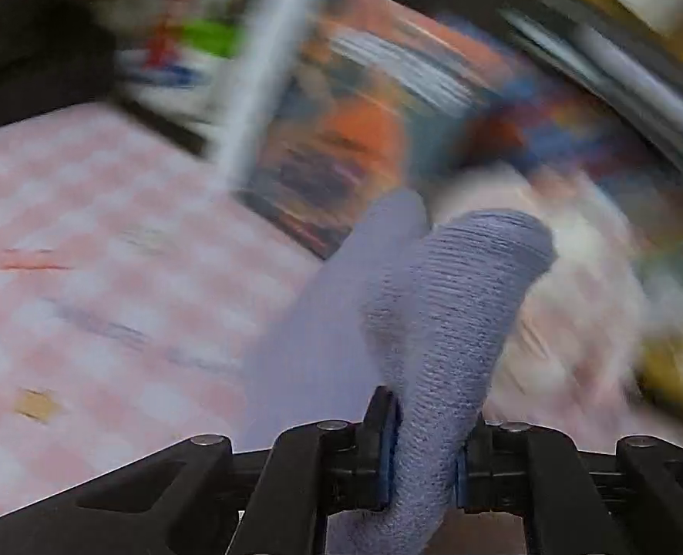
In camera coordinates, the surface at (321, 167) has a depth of 0.505 metres.
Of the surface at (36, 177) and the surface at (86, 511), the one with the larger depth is the surface at (36, 177).
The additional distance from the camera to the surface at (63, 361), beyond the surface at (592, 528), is 0.255 metres.
